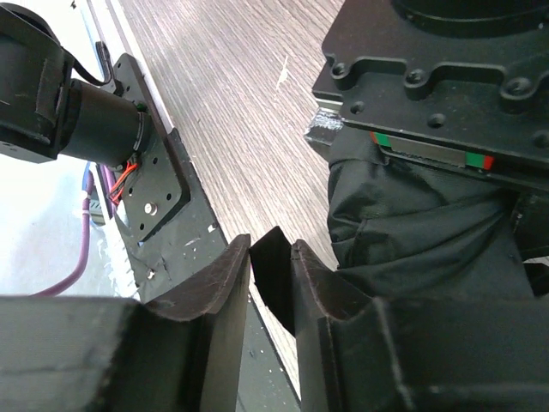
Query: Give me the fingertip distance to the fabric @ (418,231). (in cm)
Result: 6.9
